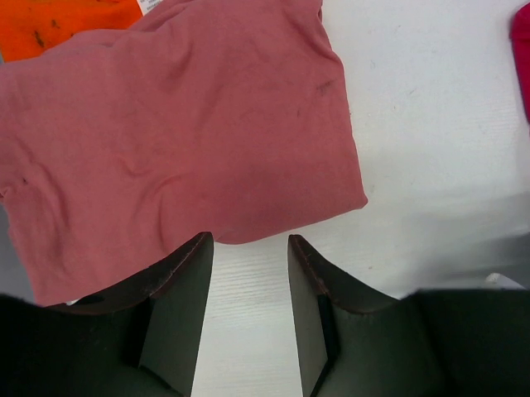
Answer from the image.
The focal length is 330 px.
Find the left/right offset of the orange t-shirt seen at (34, 25) relative to the tips of the gripper. Answer in centimetres. Round it. Use signs: + is left.
18

How much approach distance remains between the fingertips and the orange t-shirt seen at (34, 25)? Answer in centimetres. Round it.
20

